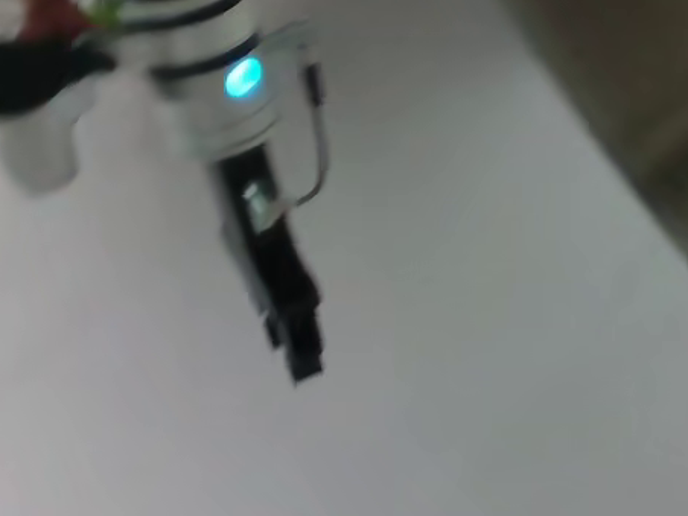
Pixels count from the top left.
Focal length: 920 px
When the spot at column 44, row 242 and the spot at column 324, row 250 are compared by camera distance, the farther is the spot at column 44, row 242.
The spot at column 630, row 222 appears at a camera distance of 55.6 cm.
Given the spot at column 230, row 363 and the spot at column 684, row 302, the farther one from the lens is the spot at column 230, row 363.
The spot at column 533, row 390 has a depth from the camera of 53.1 cm.
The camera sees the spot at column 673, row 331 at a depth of 51.3 cm.
